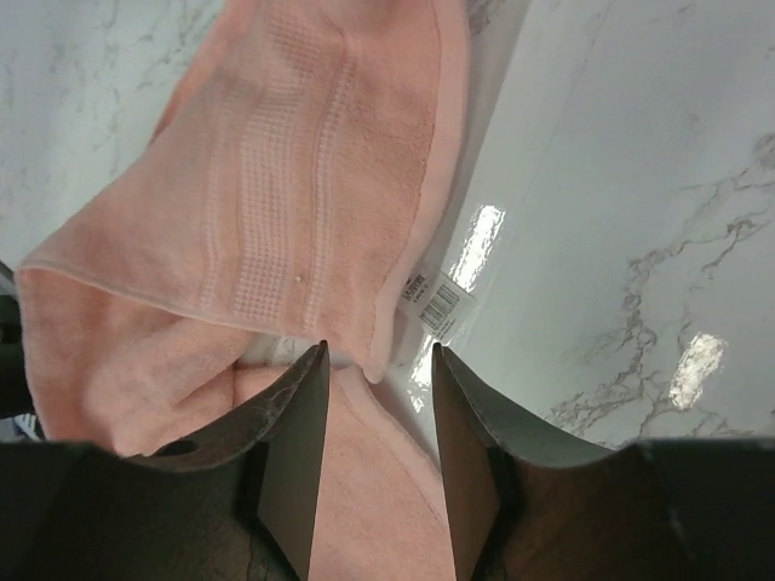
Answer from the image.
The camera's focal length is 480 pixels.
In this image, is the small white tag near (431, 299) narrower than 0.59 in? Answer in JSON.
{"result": false}
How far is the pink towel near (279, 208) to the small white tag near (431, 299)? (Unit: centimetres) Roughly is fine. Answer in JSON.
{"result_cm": 10}
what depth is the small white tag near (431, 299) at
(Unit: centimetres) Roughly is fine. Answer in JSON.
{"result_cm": 25}
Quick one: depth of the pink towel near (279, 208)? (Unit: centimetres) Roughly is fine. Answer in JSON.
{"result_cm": 26}
